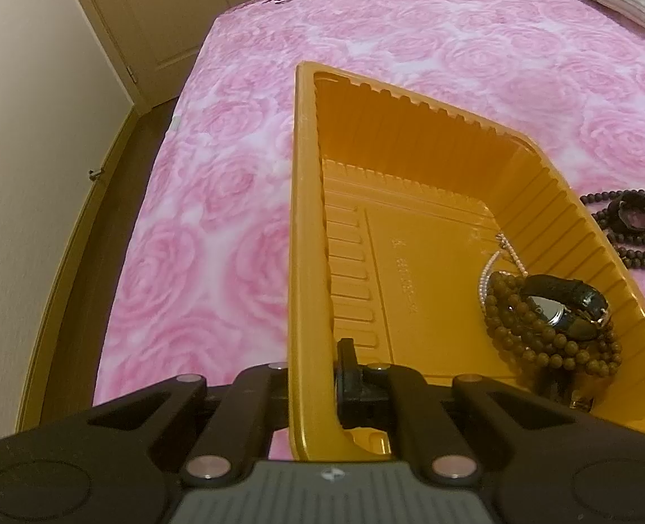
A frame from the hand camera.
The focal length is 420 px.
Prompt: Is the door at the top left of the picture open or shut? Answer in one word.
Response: Shut

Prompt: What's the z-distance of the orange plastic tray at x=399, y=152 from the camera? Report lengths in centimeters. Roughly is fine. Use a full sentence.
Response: The distance from the camera to the orange plastic tray at x=399, y=152 is 30 cm.

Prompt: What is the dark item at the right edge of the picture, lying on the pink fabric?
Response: It is a string of dark round beads, with a dark rounded piece among them.

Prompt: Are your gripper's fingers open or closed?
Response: The gripper is nearly closed, with its fingertips on either side of the rim of the yellow container.

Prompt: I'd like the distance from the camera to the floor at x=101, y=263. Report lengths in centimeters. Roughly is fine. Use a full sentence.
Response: From the viewpoint of this photo, the floor at x=101, y=263 is 142 cm away.

